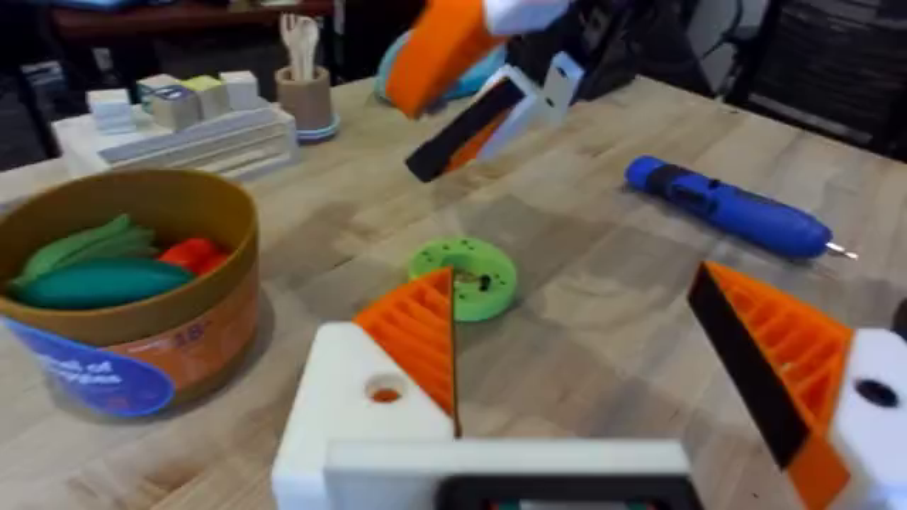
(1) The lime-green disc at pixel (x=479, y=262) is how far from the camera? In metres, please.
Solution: It's about 0.427 m away.
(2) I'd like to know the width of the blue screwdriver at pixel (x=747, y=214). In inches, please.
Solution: That'd be about 1.6 in.
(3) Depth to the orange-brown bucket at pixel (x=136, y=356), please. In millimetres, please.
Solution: Its depth is about 264 mm.
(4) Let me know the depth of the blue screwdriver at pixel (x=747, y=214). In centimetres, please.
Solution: 50.7 cm or so.
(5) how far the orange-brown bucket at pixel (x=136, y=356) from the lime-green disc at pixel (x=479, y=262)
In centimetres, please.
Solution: My estimate is 25.1 cm.
